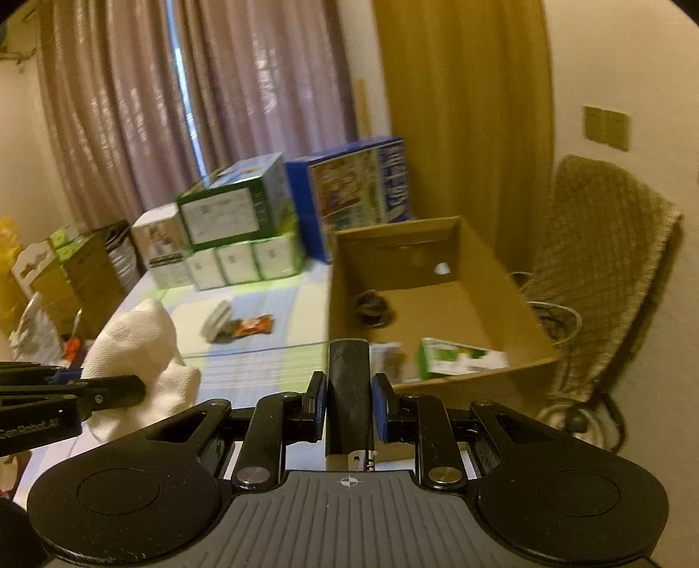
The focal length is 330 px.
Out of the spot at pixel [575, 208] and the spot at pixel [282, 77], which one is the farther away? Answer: The spot at pixel [282, 77]
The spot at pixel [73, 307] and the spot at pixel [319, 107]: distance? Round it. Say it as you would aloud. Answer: One hundred forty-six centimetres
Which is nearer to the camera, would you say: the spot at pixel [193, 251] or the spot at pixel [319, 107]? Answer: The spot at pixel [193, 251]
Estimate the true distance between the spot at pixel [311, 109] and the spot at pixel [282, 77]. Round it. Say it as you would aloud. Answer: Twenty-three centimetres
